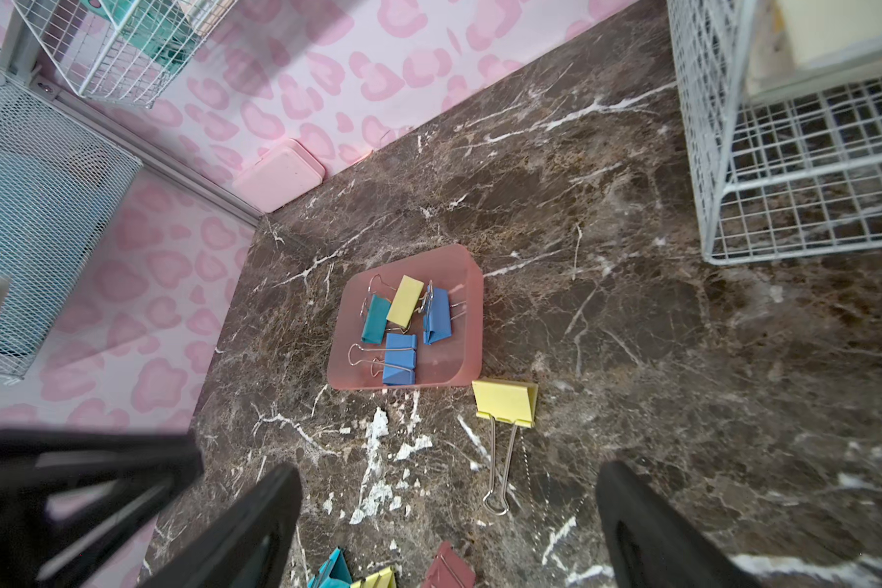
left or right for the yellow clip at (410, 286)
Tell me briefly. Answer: Confirmed: left.
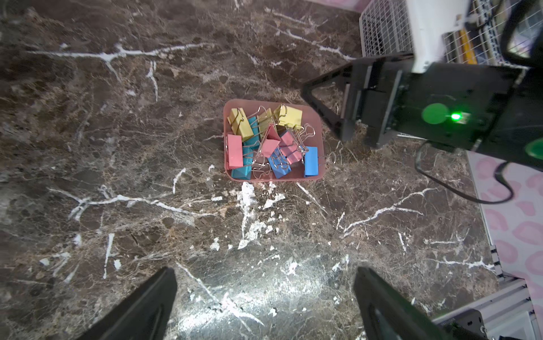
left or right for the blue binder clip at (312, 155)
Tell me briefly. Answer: Confirmed: right.
